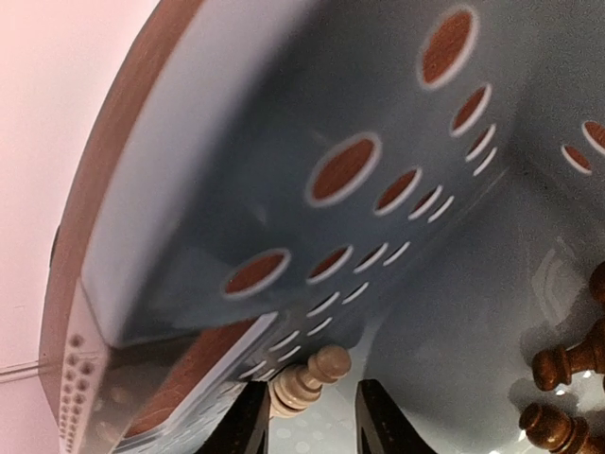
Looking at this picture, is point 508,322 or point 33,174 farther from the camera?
point 33,174

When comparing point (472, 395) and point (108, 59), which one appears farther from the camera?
point (108, 59)

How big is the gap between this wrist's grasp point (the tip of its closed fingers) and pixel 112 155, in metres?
0.208

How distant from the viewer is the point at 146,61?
180mm

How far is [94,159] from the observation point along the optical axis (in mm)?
222

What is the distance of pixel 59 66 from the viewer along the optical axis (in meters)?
0.183

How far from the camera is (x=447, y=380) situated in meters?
0.080

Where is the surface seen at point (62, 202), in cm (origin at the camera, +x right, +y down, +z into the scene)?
(-27.6, -2.4, 28.9)

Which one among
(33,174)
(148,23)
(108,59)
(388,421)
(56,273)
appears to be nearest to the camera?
(388,421)

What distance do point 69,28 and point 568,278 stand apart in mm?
319

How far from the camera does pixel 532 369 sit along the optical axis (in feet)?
0.216

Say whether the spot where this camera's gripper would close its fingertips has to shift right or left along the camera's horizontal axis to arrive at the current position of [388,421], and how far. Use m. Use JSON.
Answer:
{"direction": "right", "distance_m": 0.018}

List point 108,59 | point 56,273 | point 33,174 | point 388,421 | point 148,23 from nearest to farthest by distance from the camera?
point 388,421 < point 148,23 < point 108,59 < point 33,174 < point 56,273

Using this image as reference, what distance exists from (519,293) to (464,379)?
1.14 inches

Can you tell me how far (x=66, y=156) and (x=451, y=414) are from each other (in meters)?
0.357

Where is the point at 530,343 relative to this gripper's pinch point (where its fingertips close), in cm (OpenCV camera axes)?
(6.0, -2.2, -2.3)

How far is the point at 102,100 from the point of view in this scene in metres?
0.233

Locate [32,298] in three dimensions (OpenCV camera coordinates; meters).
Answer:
(-0.429, 0.116, 0.364)

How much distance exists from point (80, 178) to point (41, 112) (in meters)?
0.073

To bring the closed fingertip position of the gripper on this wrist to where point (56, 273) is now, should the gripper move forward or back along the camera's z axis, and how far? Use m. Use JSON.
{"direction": "forward", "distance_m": 0.204}

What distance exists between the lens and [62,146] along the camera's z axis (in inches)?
9.52

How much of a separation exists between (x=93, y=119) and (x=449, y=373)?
32.3 cm

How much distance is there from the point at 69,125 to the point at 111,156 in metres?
0.091

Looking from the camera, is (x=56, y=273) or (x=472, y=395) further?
(x=56, y=273)

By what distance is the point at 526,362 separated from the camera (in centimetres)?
7.0

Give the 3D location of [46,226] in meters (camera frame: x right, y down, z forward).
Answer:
(-0.313, 0.003, 0.298)

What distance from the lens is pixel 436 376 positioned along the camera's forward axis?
8.2 cm
